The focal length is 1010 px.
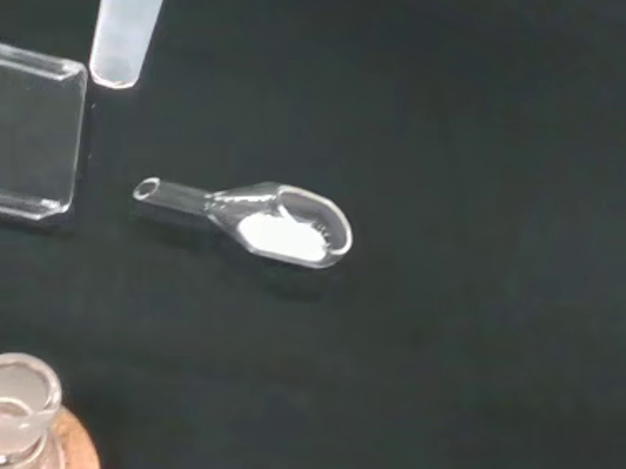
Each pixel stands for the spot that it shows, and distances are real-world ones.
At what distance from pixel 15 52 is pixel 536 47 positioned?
34.5cm

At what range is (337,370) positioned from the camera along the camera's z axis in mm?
466

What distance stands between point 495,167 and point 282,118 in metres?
0.13

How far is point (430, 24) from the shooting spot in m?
0.66

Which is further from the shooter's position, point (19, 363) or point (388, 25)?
point (388, 25)

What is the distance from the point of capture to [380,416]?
45.8 cm

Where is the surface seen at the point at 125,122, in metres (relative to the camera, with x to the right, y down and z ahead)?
(-0.094, -0.056, 0.512)

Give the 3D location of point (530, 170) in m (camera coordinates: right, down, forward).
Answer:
(0.128, -0.038, 0.605)

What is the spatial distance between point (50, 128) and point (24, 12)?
80 millimetres

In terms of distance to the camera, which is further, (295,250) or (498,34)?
(498,34)

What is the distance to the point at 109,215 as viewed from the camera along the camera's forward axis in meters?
0.47

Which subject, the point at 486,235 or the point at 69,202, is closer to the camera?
the point at 69,202

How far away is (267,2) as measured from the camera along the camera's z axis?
2.005ft

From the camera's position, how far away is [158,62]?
0.55m

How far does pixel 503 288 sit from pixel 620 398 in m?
0.08

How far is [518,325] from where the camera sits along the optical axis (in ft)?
1.72

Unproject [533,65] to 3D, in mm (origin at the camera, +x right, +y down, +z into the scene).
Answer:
(143, -110, 671)

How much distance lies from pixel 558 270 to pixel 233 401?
21.8 cm

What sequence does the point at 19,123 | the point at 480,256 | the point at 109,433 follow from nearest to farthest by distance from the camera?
the point at 109,433 → the point at 19,123 → the point at 480,256

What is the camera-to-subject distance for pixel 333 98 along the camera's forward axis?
0.58m

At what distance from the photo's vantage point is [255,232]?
1.602 feet

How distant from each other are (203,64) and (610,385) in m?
0.27

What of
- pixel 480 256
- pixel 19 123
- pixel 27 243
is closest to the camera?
pixel 27 243
